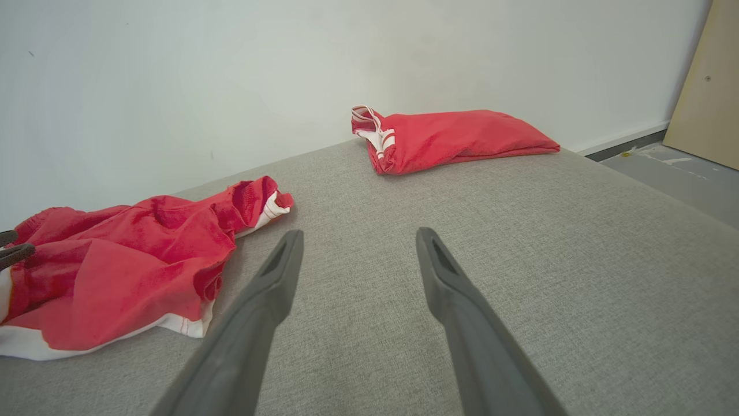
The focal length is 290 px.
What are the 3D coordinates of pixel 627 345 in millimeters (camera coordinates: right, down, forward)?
(136, 62, 142)

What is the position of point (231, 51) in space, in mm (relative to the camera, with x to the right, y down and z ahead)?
(-246, -313, 490)

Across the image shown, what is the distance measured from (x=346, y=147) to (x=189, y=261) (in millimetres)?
279

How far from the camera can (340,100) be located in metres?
0.577

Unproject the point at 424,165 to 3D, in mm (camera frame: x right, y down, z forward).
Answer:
(58, -67, 300)

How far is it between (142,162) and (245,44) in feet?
1.004

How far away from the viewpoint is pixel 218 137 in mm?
556

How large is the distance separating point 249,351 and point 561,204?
0.848ft

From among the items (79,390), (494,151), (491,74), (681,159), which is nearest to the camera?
(79,390)

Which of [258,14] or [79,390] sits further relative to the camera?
[258,14]

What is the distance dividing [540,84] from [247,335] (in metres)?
0.825

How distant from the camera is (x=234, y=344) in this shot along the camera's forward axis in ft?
0.209

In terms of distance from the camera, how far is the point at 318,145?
61.2 centimetres

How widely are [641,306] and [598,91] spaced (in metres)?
0.810

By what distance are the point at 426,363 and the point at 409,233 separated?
10.8 centimetres

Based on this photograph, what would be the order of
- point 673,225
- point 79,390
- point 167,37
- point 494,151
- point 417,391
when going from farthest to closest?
point 167,37 → point 494,151 → point 673,225 → point 79,390 → point 417,391

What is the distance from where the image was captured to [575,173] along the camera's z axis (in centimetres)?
27.4

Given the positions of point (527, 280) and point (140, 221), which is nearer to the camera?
point (527, 280)

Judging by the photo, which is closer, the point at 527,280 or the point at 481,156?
the point at 527,280

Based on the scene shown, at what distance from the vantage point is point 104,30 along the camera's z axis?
429 mm

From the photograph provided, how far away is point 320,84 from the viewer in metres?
0.554

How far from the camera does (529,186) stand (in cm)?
26.0

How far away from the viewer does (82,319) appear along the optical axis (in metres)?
0.188
